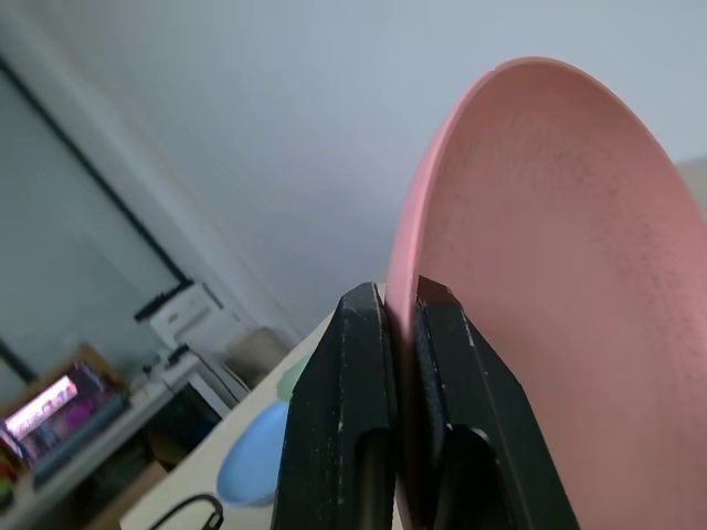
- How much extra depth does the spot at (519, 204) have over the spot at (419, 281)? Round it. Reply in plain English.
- 7 centimeters farther.
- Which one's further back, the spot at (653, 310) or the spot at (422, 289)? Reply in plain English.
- The spot at (653, 310) is deeper.
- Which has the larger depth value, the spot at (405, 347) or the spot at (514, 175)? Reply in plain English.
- The spot at (514, 175) is the farther one.
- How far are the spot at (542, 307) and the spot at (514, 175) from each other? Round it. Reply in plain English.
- Looks like 5 centimeters.
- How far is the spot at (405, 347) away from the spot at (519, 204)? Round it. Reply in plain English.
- That's roughly 10 centimeters.
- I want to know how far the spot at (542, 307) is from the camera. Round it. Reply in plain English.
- The camera is 15 centimeters from the spot at (542, 307).
